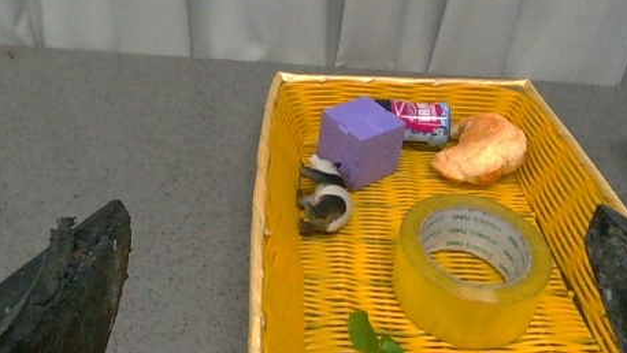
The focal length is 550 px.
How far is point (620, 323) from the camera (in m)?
0.089
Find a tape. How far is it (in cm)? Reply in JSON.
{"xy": [472, 315], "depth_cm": 37.0}
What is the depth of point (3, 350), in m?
0.064
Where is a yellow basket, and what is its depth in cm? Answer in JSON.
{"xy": [311, 281], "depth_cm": 43.0}
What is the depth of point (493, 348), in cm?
38.9
